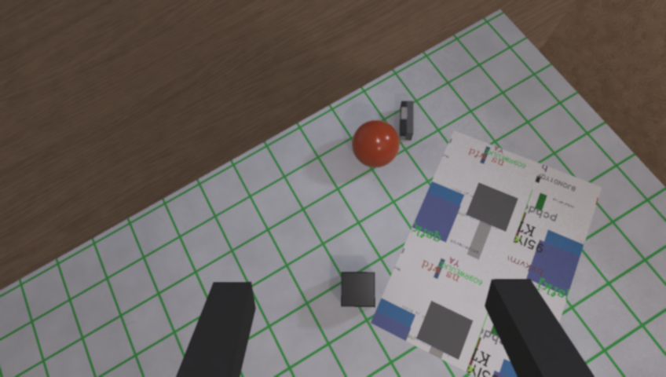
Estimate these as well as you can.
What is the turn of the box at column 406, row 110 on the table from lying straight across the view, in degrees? about 86°
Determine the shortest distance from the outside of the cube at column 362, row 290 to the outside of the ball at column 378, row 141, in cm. about 14.1 cm
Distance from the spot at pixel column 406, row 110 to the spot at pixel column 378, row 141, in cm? about 8.6 cm
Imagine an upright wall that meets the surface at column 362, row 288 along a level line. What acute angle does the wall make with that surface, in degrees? about 90°
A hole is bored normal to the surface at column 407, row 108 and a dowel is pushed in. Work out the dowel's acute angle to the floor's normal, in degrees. about 0°
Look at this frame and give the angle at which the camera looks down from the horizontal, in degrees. about 73°
